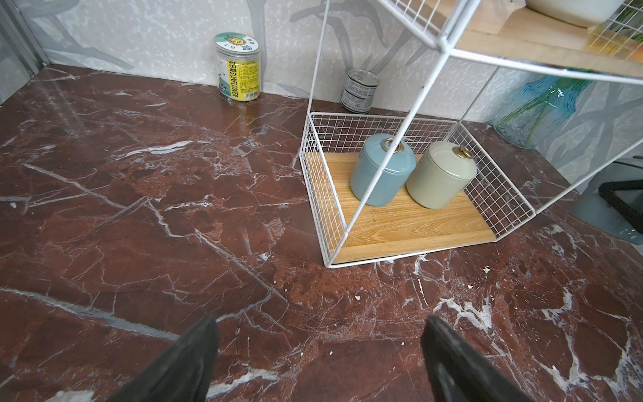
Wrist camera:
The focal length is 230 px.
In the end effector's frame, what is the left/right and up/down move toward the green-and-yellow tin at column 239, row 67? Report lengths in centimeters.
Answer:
Move the gripper 14.4 centimeters to the left and 10.4 centimeters up.
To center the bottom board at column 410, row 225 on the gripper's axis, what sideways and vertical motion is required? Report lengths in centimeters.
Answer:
The alignment correction needed for the bottom board at column 410, row 225 in the gripper frame is 13.8 centimeters to the right and 10.1 centimeters down.
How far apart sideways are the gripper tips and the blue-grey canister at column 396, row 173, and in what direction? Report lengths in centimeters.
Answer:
10.0 centimeters to the right.
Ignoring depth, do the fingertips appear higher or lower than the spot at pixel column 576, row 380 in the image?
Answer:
In the image, the fingertips appear higher than the spot at pixel column 576, row 380.
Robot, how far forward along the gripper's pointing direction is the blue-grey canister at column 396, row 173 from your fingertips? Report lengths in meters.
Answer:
0.215 meters ahead.
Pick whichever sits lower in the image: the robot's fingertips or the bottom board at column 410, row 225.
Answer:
The robot's fingertips are lower in the image.
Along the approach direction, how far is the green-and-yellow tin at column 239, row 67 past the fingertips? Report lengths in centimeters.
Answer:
Still 40.2 centimeters.
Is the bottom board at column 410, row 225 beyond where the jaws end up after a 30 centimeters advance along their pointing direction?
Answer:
no
